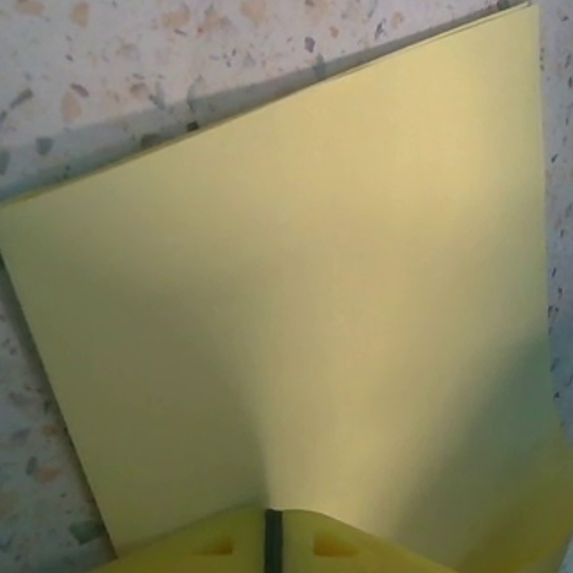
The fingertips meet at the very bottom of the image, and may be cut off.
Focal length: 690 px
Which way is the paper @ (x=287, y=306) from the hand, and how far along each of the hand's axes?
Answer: right: 0.001m, then up: 0.030m, then forward: 0.012m
